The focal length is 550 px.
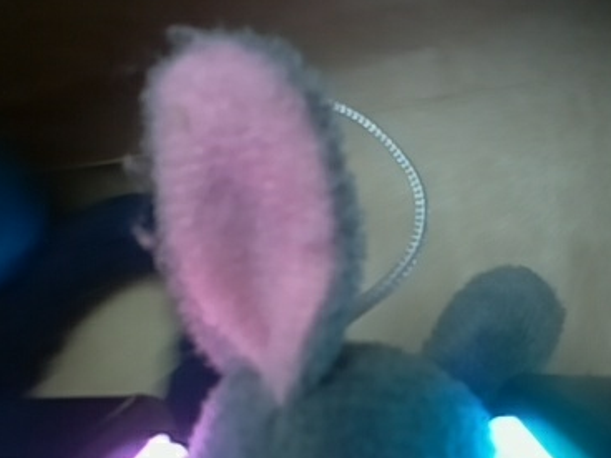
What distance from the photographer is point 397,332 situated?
118mm

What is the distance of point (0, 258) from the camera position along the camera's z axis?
0.378 ft

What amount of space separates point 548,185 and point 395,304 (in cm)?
4.1

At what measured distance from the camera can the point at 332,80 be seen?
12.5 cm

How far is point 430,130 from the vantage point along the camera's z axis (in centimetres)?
12.0

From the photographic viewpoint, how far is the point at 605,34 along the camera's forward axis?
0.367 ft

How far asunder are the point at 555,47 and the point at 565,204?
3.4 cm

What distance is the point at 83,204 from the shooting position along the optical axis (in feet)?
0.42

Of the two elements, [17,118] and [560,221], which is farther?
[17,118]

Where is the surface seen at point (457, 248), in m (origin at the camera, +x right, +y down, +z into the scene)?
(0.032, 0.004, 0.117)

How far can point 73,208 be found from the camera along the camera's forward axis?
0.13 m

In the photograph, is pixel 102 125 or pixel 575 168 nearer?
pixel 575 168

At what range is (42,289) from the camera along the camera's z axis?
0.12 m

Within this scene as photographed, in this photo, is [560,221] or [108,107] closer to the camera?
[560,221]

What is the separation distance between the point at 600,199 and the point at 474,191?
2.5 centimetres

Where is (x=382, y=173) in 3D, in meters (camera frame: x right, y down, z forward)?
(0.017, -0.012, 0.122)

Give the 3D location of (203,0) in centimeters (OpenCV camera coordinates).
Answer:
(-2.2, -4.9, 11.6)

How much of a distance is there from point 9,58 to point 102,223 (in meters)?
0.04

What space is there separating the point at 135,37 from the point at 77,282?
0.06 m

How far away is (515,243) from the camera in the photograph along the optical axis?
114 millimetres
